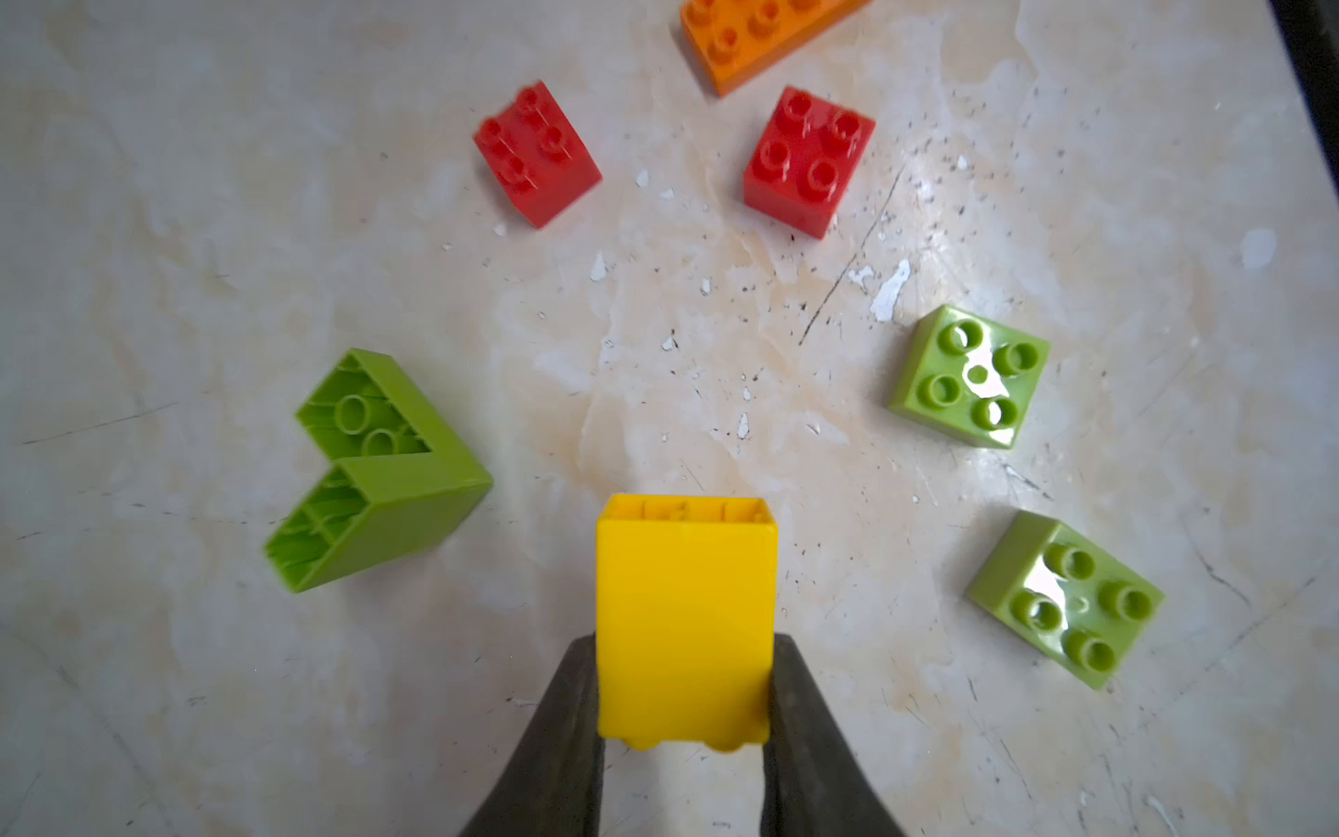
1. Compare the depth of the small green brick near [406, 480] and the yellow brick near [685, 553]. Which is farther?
The more distant is the small green brick.
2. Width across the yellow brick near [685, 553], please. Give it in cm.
Just about 3.1 cm.
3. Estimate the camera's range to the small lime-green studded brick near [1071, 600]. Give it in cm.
The camera is 13.0 cm from the small lime-green studded brick near [1071, 600].
